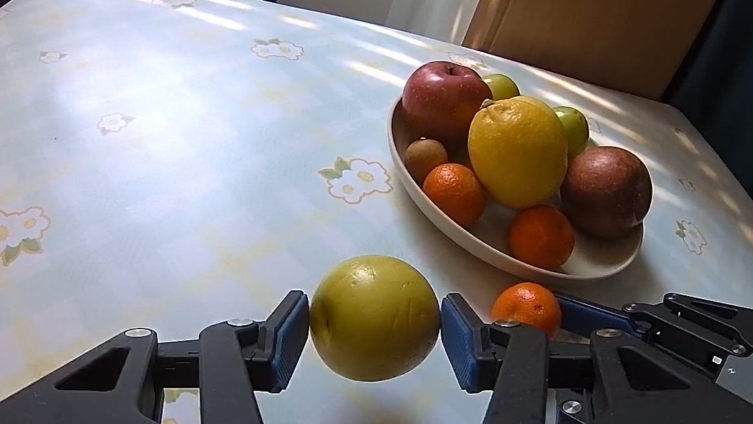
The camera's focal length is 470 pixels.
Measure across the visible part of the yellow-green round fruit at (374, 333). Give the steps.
Physical span: about 4.2 cm
Opposite edges: (374, 255), (374, 381)
Span in pixels = 381 - 255 = 126 px
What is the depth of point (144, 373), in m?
0.075
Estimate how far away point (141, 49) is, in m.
0.332
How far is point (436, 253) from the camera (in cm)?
26.1
